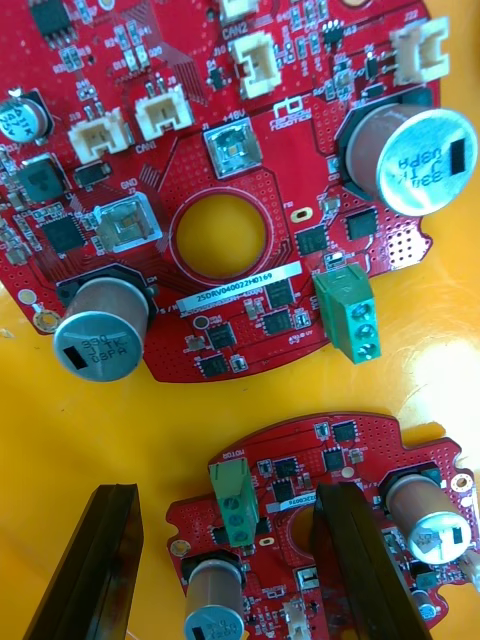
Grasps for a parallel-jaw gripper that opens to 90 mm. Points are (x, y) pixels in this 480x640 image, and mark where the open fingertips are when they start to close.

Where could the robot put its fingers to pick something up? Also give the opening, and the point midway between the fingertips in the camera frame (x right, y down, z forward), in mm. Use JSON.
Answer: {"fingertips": [[270, 324], [409, 288]], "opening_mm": 32, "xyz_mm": [24, -1, 87]}

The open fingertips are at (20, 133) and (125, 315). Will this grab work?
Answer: No

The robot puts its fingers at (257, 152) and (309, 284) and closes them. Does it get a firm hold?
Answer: No

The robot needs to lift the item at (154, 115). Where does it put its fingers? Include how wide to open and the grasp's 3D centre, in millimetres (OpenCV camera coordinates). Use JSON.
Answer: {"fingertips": [[92, 24], [165, 203]], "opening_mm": 29, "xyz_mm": [-16, -31, 66]}

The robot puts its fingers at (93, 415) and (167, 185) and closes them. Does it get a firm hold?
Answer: Yes

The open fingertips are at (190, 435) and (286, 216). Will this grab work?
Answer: No

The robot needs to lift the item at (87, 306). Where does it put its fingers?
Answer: [[10, 287], [195, 339]]

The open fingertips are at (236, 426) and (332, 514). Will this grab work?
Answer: No

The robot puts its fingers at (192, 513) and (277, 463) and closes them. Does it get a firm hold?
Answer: Yes

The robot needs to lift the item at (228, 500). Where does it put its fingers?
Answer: [[182, 507], [292, 475]]

